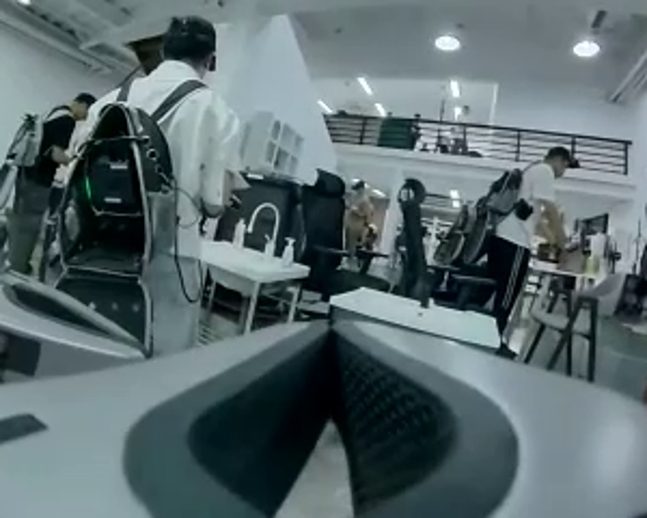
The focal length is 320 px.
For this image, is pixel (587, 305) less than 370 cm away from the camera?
Yes
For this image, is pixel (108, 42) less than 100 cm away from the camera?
No
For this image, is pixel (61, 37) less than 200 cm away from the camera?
No
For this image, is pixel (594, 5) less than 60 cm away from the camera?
No
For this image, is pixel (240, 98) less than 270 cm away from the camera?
Yes
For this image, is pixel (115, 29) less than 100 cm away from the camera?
No
